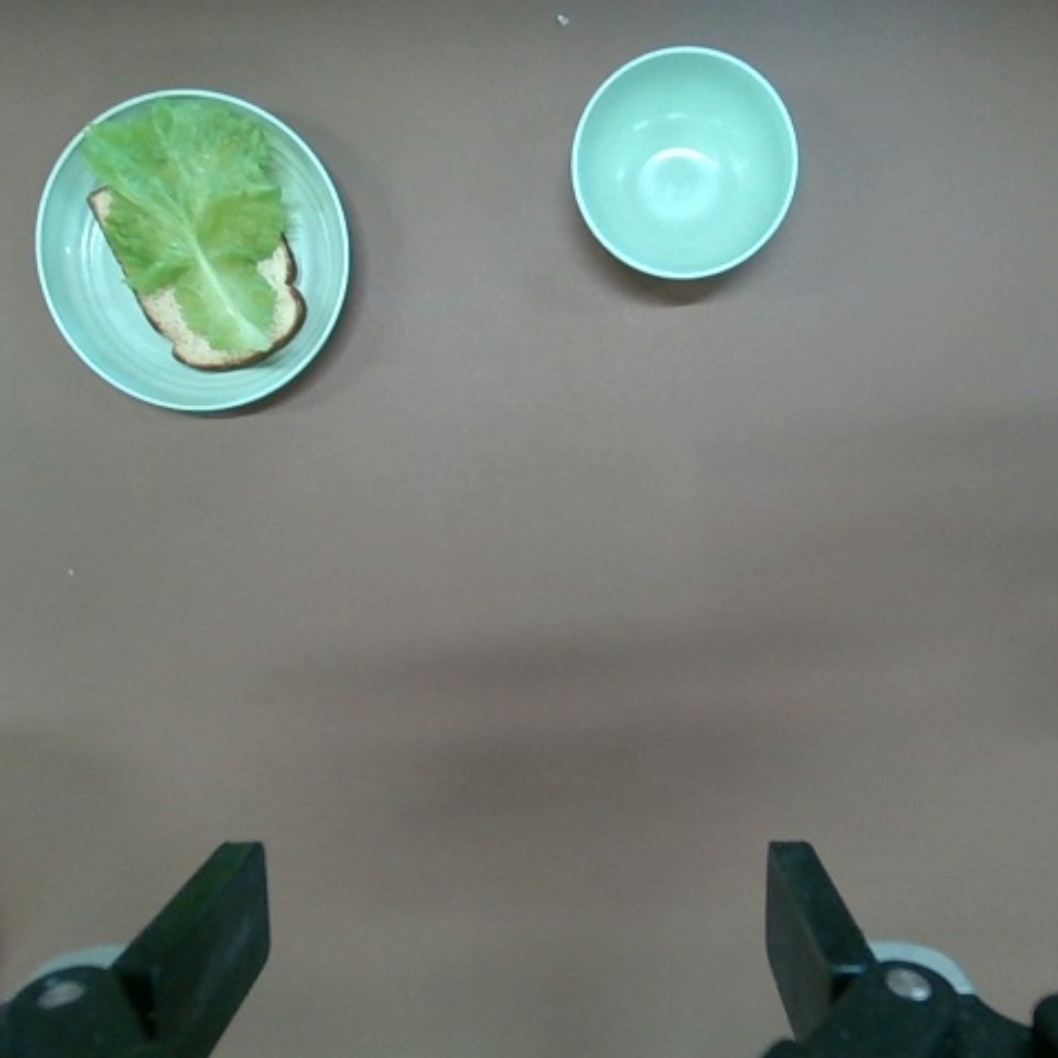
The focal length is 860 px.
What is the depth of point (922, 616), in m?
0.591
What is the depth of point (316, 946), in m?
0.616
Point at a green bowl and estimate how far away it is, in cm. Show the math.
Position in the image: (686, 159)
Endpoints: (603, 244), (767, 80)
Size in the image = sqrt((767 - 603)^2 + (244 - 80)^2) = 232 px
True size: about 13.4 cm
Depth = focal length * true size / size in the image = 860 * 13.4 / 232 = 49.7 cm
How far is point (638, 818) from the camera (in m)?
0.606
